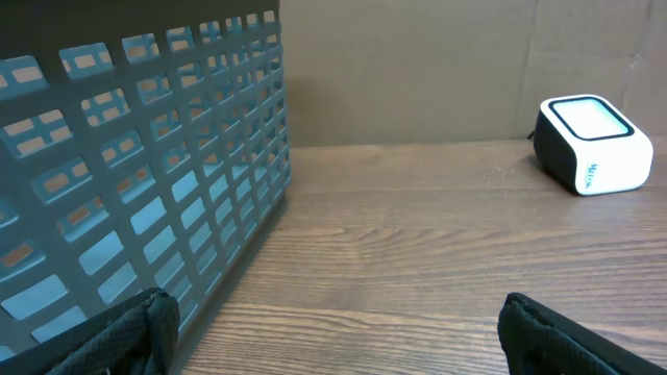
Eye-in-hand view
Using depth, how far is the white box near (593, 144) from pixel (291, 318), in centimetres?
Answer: That's roughly 39.3cm.
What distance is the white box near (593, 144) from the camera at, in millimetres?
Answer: The camera is 394mm from the white box near (593, 144).
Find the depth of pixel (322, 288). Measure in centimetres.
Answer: Depth: 32.9cm.
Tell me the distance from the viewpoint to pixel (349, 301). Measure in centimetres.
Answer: About 31.1cm.
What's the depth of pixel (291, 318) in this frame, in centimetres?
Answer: Roughly 30.2cm.
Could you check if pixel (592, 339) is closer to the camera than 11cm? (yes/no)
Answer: yes
